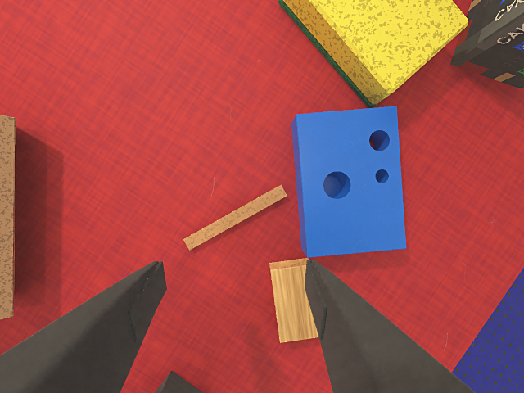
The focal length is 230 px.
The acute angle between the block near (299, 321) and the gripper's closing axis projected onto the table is 83°.
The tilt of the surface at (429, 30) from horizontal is 0°.
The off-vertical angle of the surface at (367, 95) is 2°.
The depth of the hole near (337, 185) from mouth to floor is 0.8 inches.
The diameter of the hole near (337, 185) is 0.8 inches.
